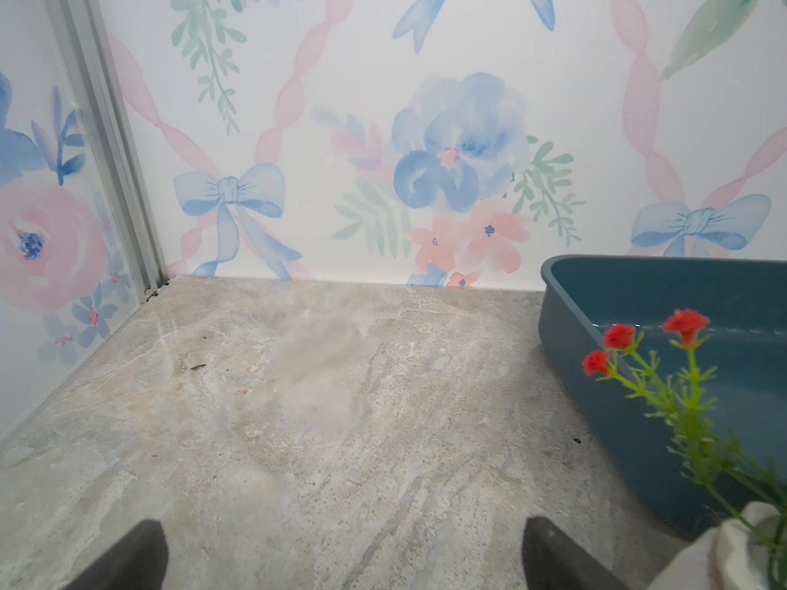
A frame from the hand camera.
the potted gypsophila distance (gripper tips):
0.159 meters
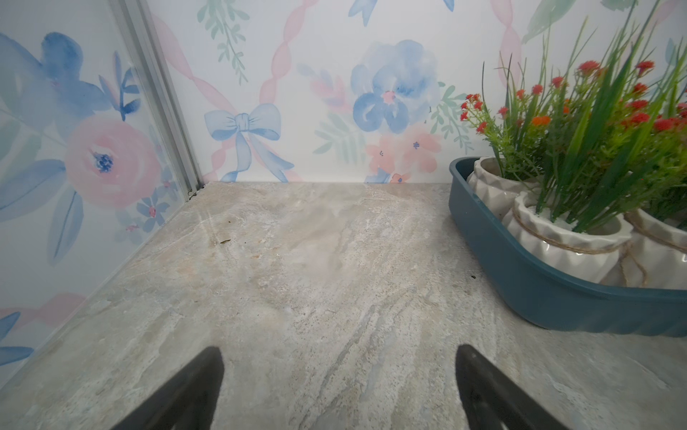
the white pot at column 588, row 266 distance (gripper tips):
0.240 meters
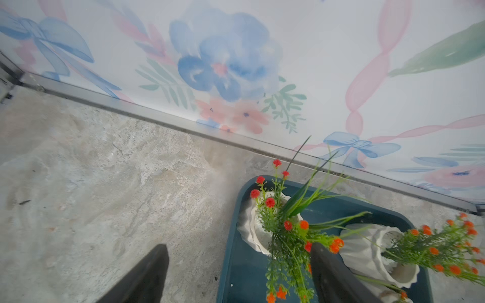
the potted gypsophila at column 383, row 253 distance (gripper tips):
0.334 meters
